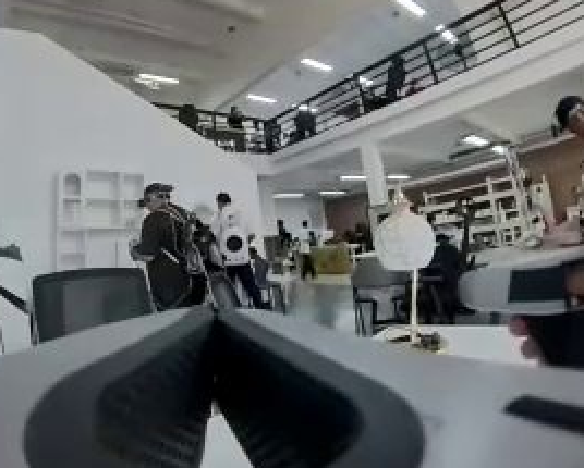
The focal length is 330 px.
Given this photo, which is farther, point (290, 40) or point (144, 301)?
point (290, 40)

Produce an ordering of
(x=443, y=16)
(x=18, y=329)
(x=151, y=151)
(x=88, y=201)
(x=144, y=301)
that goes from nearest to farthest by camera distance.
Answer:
(x=144, y=301) → (x=18, y=329) → (x=88, y=201) → (x=151, y=151) → (x=443, y=16)

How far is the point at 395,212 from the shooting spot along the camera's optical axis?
31.62 inches

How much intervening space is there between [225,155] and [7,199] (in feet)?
10.521

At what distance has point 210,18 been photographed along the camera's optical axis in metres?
7.059

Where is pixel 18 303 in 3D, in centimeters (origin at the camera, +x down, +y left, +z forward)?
(63.2, 192.5, 194.4)

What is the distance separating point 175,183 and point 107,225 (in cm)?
114.8

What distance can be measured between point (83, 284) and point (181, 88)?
34.783ft

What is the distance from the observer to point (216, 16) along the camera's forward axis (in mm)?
7025

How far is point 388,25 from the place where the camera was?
753.1cm

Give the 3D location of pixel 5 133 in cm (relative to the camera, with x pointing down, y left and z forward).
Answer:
(-98.4, 322.4, 272.3)

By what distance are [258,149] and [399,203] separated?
27.127ft

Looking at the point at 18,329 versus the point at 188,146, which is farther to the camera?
the point at 188,146

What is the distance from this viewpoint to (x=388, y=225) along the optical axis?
79.4cm

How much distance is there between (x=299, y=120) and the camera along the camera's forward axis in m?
8.350

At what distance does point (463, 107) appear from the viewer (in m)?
4.869

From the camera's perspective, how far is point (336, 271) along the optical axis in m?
11.016

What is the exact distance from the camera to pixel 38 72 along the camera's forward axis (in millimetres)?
2943

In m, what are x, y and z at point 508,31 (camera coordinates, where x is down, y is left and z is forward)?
(-2.862, -3.571, 4.266)

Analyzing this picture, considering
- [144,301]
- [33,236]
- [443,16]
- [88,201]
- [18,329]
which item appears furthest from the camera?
[443,16]

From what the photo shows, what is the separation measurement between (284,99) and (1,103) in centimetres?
998.2

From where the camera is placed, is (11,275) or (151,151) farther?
(151,151)

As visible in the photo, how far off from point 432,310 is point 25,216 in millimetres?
4004
